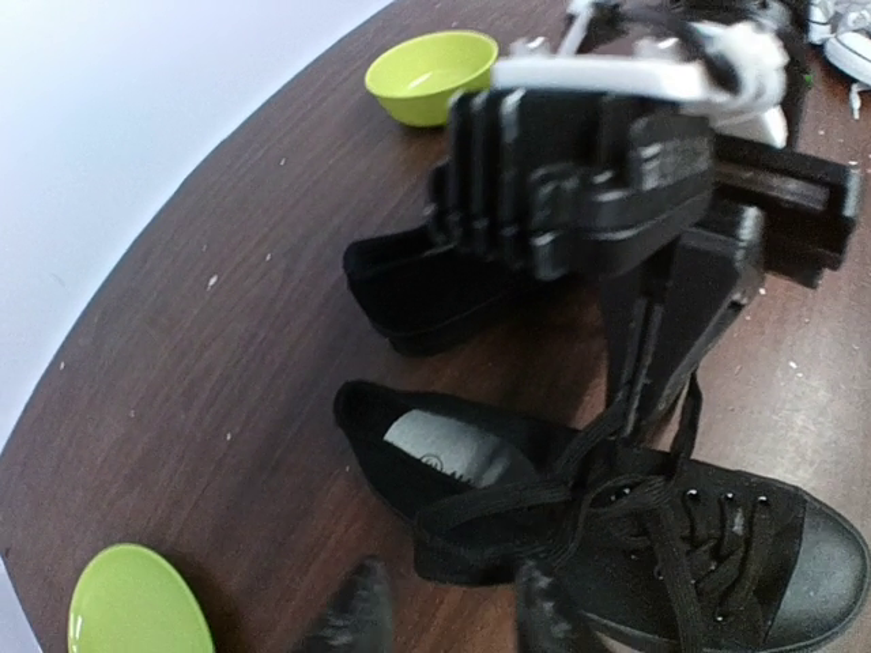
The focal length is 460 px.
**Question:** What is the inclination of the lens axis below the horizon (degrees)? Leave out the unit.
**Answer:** 57

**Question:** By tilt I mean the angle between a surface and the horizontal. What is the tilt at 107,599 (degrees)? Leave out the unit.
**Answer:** 15

